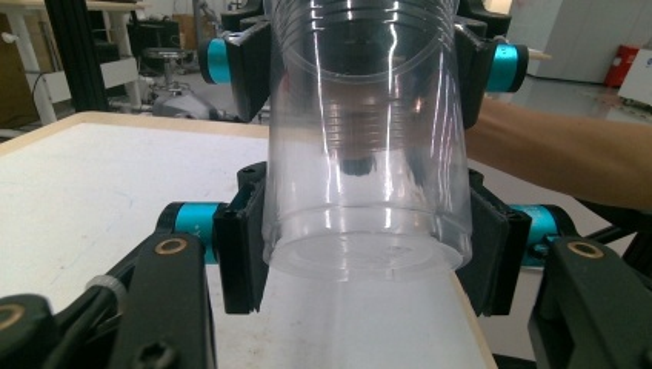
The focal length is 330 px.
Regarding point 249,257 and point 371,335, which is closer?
point 249,257

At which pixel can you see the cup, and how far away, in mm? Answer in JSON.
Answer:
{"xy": [368, 154], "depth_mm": 79}

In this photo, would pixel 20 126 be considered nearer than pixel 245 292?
No

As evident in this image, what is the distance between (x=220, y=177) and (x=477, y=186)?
352 millimetres

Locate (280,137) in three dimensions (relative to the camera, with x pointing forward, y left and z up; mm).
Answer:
(89, 12, 12)

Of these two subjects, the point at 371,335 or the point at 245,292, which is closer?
the point at 245,292

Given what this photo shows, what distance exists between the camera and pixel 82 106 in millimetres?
1187

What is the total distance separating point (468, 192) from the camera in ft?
0.281

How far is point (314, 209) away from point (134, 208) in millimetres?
314

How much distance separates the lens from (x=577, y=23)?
460.1 cm

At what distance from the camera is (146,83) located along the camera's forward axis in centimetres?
282.2

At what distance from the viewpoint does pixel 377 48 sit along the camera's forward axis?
0.270 feet

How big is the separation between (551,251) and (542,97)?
16.505 ft

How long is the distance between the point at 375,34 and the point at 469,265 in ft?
0.219

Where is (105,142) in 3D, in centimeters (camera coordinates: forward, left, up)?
(46.1, 30.7, 5.9)

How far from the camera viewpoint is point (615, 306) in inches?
2.21

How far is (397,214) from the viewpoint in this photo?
76 mm

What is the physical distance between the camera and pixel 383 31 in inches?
3.25
